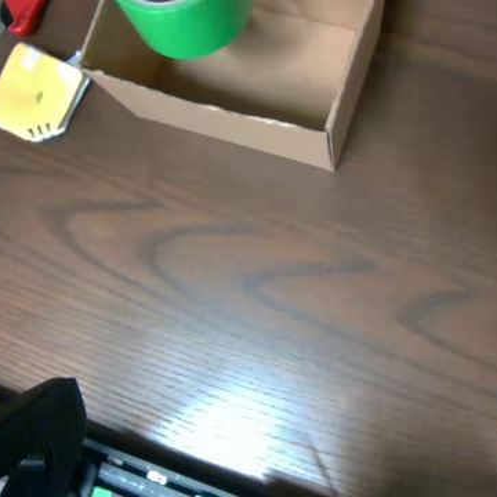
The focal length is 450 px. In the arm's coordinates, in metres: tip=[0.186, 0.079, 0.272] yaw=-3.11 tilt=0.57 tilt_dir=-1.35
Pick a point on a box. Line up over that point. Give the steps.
Box: at (264, 95)
Going straight down, the gripper lands at: (334, 332)
Offset right in the image ≈ -0.060 m
Offset up in the image ≈ 0.209 m
Image right, in the arm's axes = (cos(yaw), sin(yaw)) = (cos(-3.11), sin(-3.11)) = (-1.000, -0.032)
Image up, in the arm's axes = (-sin(yaw), cos(yaw)) = (0.032, -1.000)
Move = offset right * image right + offset up * image up = -0.060 * (-1.000, -0.032) + 0.209 * (0.032, -1.000) = (0.067, -0.207) m
New position = tip + move = (0.186, 0.079) + (0.067, -0.207) = (0.253, -0.128) m
Distance to move = sqrt(0.067^2 + (-0.207)^2) = 0.218 m
Lined up before moving (within 0.02 m)? 0.218 >= 0.02, so no
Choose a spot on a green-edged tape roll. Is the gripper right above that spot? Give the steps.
Green-edged tape roll: at (188, 28)
Going straight down, the gripper lands at: (334, 332)
Offset right in the image ≈ -0.083 m
Offset up in the image ≈ 0.190 m
Image right, in the arm's axes = (cos(yaw), sin(yaw)) = (cos(-3.11), sin(-3.11)) = (-1.000, -0.032)
Image up, in the arm's axes = (-sin(yaw), cos(yaw)) = (0.032, -1.000)
Move = offset right * image right + offset up * image up = -0.083 * (-1.000, -0.032) + 0.190 * (0.032, -1.000) = (0.089, -0.187) m
New position = tip + move = (0.186, 0.079) + (0.089, -0.187) = (0.275, -0.108) m
Distance to move = sqrt(0.089^2 + (-0.187)^2) = 0.207 m
Lined up (within 0.02 m)? 0.207 >= 0.02, so no
